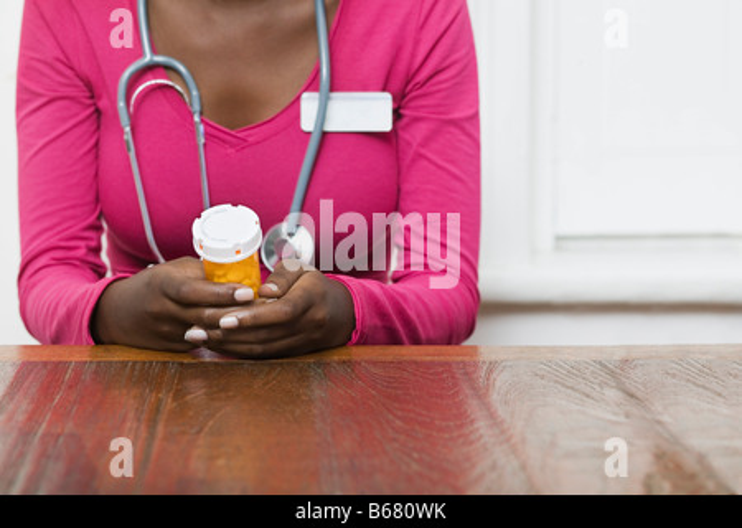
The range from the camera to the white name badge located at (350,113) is 1108 mm.
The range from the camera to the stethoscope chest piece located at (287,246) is 1068 mm.
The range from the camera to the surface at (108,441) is 751 mm.
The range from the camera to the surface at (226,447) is 737 mm.
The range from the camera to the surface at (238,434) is 755 mm.
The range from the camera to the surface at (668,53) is 1360 mm.
